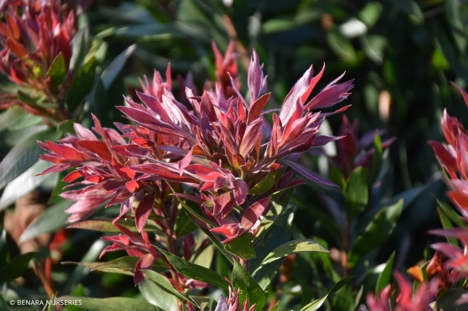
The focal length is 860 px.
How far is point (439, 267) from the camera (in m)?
0.53
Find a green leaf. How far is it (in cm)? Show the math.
Position in the image: (118, 265)
Endpoints: (62, 262), (166, 266)
Size in the image = sqrt((166 - 62)^2 + (266 - 262)^2) = 104 px
True size ≈ 6.5 cm
Distance = focal length * true size / size in the image = 860 * 6.5 / 104 = 53.8 cm
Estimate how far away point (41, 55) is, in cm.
61.8
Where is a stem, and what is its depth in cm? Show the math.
Position in the image: (345, 248)
Endpoints: (344, 277), (347, 219)
Size in the image = sqrt((347 - 344)^2 + (277 - 219)^2) = 58 px
True size ≈ 4.3 cm
Distance = focal length * true size / size in the image = 860 * 4.3 / 58 = 63.8 cm
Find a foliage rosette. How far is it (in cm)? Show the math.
Position in the image: (193, 162)
Endpoints: (68, 210), (346, 108)
Size in the image = sqrt((346 - 68)^2 + (210 - 108)^2) = 296 px
True size ≈ 16.8 cm
Distance = focal length * true size / size in the image = 860 * 16.8 / 296 = 48.8 cm
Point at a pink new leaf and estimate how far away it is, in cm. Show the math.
Position in the image: (307, 173)
Endpoints: (283, 160), (336, 186)
Size in the image = sqrt((336 - 283)^2 + (186 - 160)^2) = 59 px
True size ≈ 3.3 cm
Distance = focal length * true size / size in the image = 860 * 3.3 / 59 = 48.1 cm
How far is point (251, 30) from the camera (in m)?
0.87
